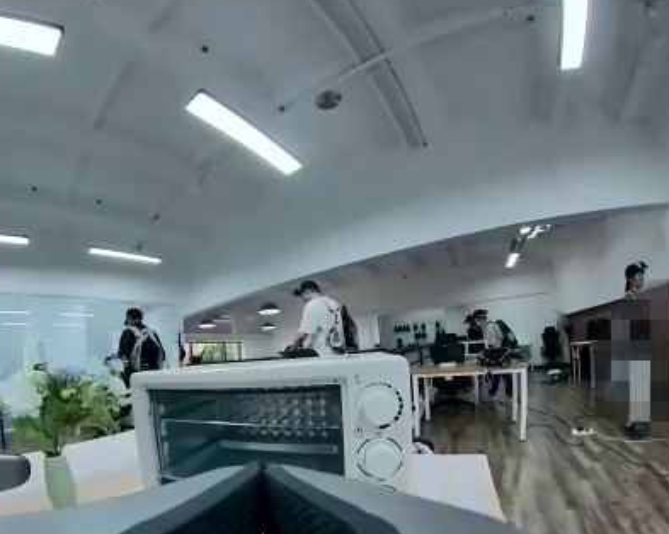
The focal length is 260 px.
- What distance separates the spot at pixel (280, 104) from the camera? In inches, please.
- 114.7 in
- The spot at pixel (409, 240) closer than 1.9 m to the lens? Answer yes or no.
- no
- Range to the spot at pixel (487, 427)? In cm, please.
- 264.1 cm
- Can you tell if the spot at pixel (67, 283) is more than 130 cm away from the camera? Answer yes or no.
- yes
